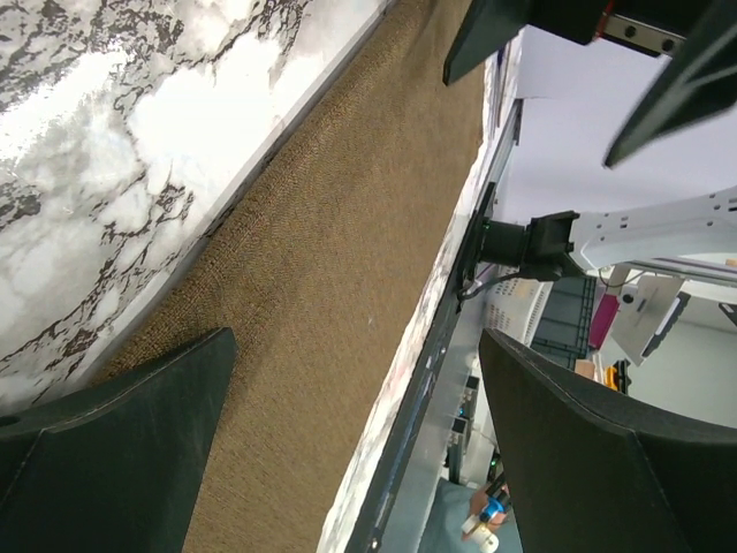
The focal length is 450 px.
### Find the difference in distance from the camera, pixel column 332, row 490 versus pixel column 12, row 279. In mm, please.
212 mm.

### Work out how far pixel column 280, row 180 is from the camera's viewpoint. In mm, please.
160 mm.

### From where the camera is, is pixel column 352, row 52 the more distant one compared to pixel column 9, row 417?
Yes.

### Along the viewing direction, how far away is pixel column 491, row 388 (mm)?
137 mm.

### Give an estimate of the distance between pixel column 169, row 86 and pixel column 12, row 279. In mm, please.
57 mm.

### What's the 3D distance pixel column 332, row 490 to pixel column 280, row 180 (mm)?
223 mm.

